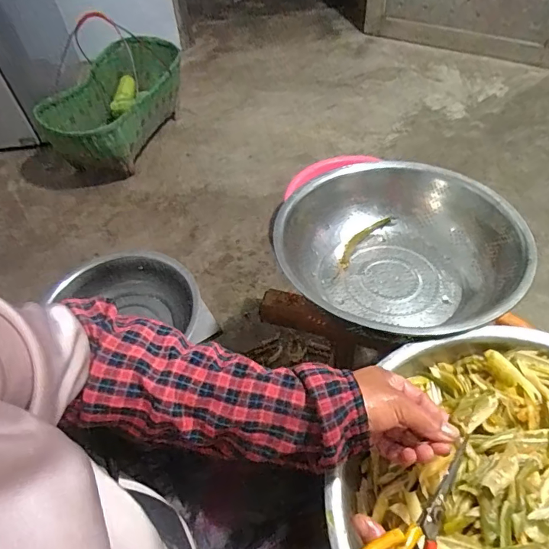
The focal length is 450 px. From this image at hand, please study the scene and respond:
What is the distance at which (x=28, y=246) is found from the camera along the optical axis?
4.315 feet

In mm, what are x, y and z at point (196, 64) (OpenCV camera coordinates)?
(-321, -867, 1858)

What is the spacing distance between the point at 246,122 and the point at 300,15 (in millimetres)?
903

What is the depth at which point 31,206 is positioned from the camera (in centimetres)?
137.7

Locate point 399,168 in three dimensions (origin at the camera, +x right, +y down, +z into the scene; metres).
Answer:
(0.200, -0.168, 0.719)

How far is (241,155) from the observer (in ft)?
4.86

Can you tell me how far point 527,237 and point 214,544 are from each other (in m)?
0.53

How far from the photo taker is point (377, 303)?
0.66 meters

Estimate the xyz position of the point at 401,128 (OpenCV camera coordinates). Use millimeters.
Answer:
(441, -505, 1561)

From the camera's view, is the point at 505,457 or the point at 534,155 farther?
the point at 534,155

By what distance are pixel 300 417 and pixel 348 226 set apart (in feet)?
1.44

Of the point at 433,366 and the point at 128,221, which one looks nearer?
the point at 433,366

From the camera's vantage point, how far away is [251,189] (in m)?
1.37

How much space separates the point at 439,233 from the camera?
724 mm

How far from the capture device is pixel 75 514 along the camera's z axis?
0.848ft

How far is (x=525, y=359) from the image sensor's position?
485 millimetres

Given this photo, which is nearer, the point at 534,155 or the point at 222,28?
the point at 534,155

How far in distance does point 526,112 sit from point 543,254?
714 millimetres

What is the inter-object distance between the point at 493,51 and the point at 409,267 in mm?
1654

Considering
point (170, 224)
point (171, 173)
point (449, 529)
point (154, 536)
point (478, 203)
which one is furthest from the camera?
point (171, 173)

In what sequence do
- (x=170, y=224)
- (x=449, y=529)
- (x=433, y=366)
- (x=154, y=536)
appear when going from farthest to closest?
1. (x=170, y=224)
2. (x=433, y=366)
3. (x=449, y=529)
4. (x=154, y=536)

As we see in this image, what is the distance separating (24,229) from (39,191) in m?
0.17

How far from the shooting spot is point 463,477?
0.42m
